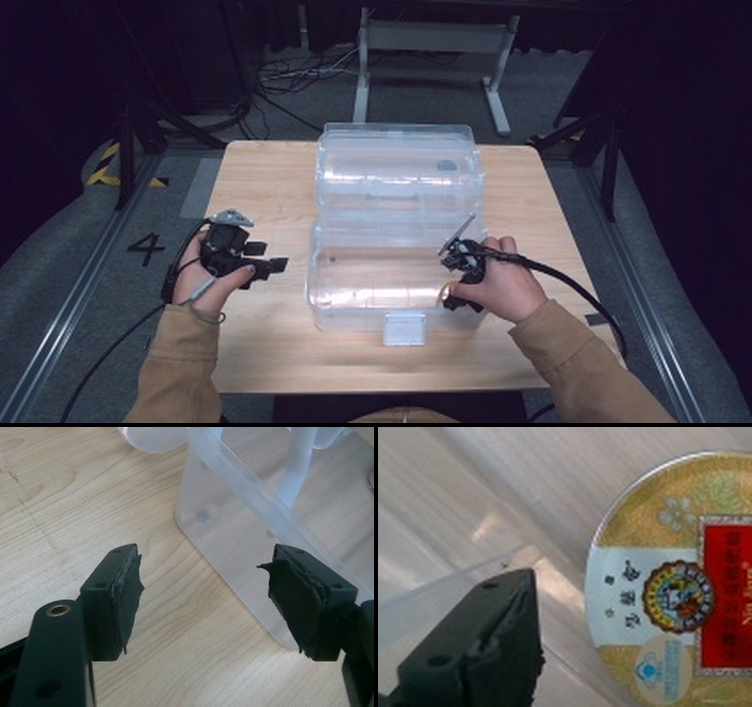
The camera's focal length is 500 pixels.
From the camera's point of view, which is nearer: the point at [578, 435] or the round candy tin at [728, 589]? -> the round candy tin at [728, 589]
From the camera's point of view, which is nearer: the point at [725, 630] or the point at [455, 703]? -> the point at [455, 703]
From the camera's point of view, which is nearer: the point at [567, 683] or the point at [746, 430]? -> the point at [746, 430]
From the camera's point of view, which is nearer: the point at [723, 694] or the point at [590, 703]? -> the point at [723, 694]
How much is the distance from the point at [725, 630] to the point at [746, 430]? -> roughly 5.8 cm
